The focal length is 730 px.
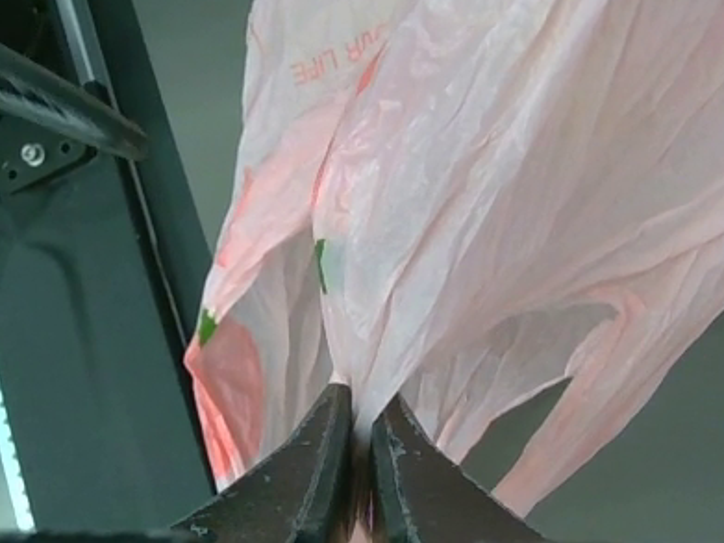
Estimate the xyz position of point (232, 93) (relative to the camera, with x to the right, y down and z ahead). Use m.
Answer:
(-0.076, -0.103, 0.429)

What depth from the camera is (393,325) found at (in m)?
0.128

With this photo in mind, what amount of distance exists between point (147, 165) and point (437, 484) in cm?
39.3

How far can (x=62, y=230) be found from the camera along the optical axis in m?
0.447

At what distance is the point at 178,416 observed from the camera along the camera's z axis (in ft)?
1.349

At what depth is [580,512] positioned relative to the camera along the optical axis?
34.4cm

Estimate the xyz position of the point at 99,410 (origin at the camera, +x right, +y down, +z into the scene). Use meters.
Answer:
(-0.154, 0.082, 0.424)

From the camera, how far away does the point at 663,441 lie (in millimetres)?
337

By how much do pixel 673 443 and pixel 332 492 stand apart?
0.963 feet

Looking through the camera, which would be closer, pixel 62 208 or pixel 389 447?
pixel 389 447

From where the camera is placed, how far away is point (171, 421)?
1.351 ft

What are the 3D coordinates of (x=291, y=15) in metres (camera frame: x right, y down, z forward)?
(-0.027, -0.097, 0.280)

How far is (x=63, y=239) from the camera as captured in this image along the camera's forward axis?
446 mm

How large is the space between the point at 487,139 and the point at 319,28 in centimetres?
15.1

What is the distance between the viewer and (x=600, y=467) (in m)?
0.344

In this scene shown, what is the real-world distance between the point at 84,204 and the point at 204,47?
120 mm

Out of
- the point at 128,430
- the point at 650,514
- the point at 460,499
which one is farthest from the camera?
the point at 128,430

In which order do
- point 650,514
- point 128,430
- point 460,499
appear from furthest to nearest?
point 128,430
point 650,514
point 460,499

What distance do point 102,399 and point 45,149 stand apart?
158 mm

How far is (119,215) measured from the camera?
1.439 ft

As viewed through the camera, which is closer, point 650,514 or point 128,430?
point 650,514

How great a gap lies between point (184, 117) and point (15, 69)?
0.336 metres
